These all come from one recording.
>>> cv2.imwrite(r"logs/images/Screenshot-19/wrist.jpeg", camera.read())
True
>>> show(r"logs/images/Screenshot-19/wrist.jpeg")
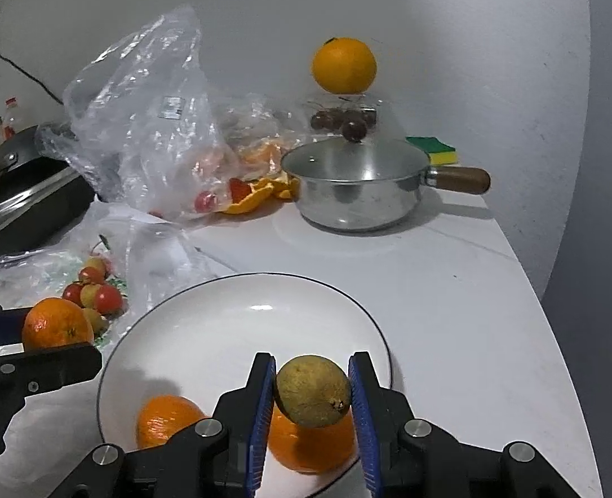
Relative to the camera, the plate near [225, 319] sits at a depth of 251 mm.
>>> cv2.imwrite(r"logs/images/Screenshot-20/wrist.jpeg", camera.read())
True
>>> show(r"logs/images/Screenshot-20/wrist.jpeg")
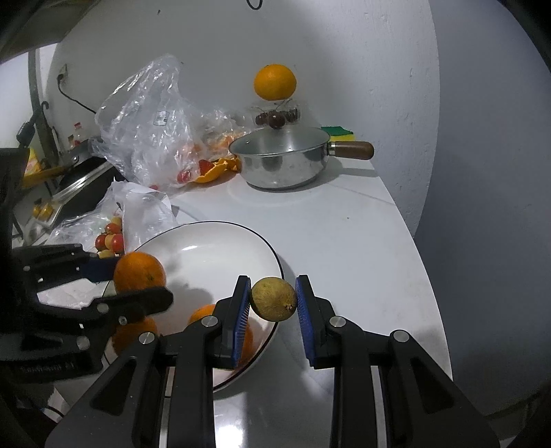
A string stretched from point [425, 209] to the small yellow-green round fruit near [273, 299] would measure 467 mm.
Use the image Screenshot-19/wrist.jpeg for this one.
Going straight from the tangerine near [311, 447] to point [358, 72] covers 463 mm.
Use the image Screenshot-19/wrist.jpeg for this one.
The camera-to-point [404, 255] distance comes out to 322 mm.
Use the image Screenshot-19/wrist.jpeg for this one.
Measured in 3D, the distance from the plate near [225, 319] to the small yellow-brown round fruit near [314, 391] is 162 mm.
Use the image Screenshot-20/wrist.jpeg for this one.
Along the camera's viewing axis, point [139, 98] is 294 mm out.
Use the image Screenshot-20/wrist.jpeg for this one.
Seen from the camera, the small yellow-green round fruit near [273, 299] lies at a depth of 105 mm.
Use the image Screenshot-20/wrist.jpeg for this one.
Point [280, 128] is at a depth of 312 mm.
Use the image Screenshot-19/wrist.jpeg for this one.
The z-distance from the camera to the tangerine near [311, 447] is 134 mm.
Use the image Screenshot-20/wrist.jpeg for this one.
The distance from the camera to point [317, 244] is 221 mm.
